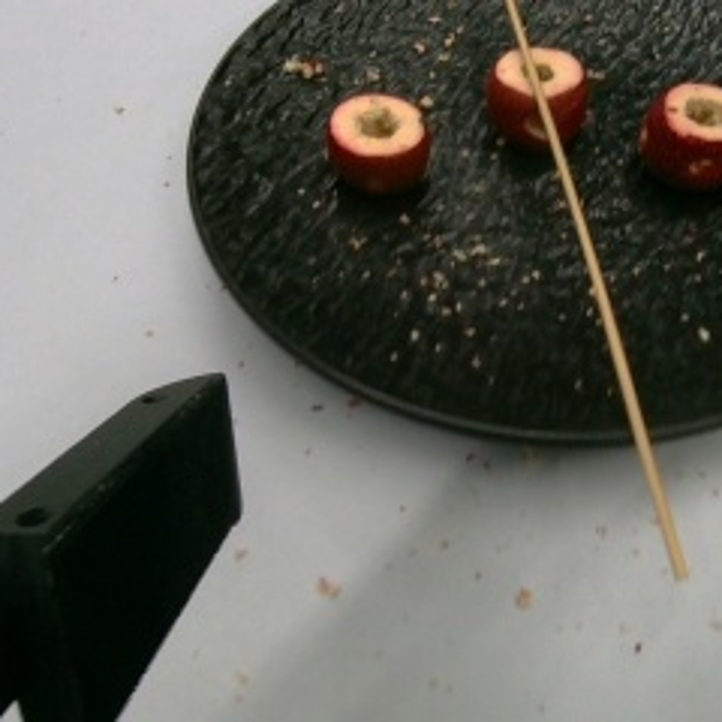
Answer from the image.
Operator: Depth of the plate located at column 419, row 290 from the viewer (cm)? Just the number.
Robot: 17.3
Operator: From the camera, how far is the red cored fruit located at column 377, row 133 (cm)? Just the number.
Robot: 18.9
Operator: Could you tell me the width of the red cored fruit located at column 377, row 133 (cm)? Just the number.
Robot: 2.7
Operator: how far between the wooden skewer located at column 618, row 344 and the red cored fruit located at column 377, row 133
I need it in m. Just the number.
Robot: 0.093
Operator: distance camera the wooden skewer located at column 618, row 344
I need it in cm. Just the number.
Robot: 16.0
